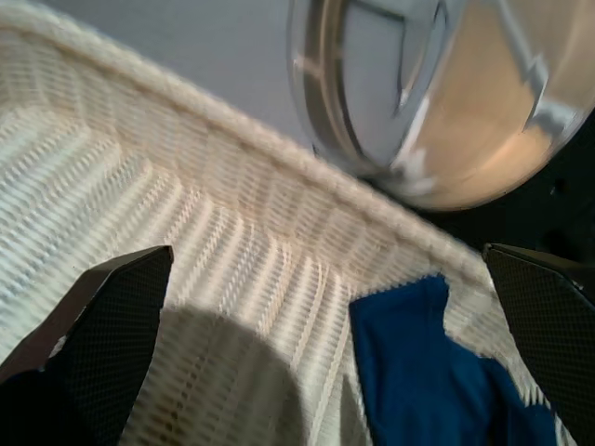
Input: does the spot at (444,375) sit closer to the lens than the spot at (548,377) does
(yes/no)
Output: no
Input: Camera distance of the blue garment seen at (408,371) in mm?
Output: 250 millimetres
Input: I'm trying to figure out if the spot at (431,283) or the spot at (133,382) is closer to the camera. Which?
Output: the spot at (133,382)
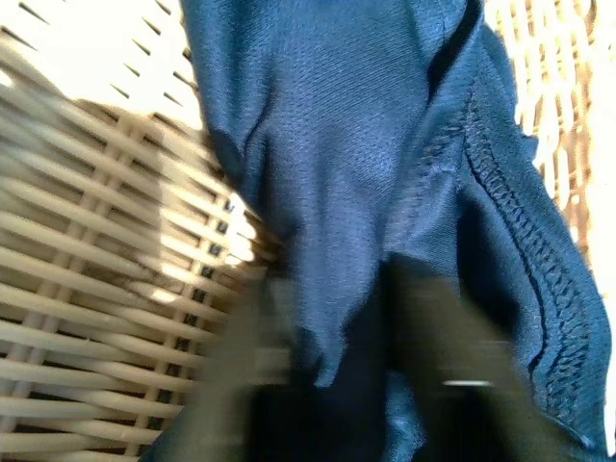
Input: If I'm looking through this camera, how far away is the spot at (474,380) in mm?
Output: 60 millimetres
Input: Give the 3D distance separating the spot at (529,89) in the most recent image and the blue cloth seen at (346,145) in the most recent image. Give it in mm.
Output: 104 millimetres
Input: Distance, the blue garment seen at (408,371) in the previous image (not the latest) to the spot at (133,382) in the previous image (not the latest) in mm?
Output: 214 millimetres
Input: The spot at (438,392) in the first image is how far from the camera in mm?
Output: 249 millimetres
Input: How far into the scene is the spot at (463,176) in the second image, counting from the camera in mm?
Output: 106 millimetres
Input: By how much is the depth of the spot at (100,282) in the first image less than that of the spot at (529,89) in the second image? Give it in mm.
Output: 72 millimetres
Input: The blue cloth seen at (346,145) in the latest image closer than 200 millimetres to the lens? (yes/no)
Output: yes
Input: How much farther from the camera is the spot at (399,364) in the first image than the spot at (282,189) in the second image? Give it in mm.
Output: 164 millimetres
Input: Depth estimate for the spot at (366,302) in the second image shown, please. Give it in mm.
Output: 89 millimetres
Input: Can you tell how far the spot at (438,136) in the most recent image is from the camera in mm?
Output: 103 millimetres
